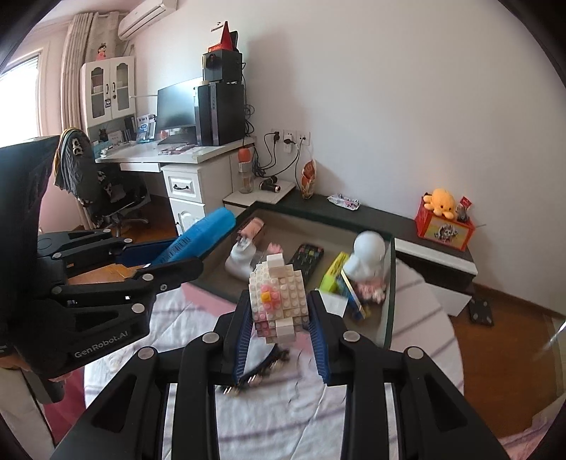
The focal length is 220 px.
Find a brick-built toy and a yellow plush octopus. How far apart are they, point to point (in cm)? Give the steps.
Brick-built toy: at (278, 297), depth ≈ 9.2 cm
Yellow plush octopus: at (441, 202), depth ≈ 86.2 cm
Gap across the image ≈ 85.0 cm
Depth gap = 86.2 - 9.2 = 77.0 cm
Distance = √(gap across the image² + depth gap²) = √(85.0² + 77.0²) = 114.7 cm
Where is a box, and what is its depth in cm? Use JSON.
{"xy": [452, 234], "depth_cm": 88.7}
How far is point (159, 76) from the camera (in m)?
1.302
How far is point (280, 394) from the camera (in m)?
0.197
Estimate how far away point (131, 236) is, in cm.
161.9
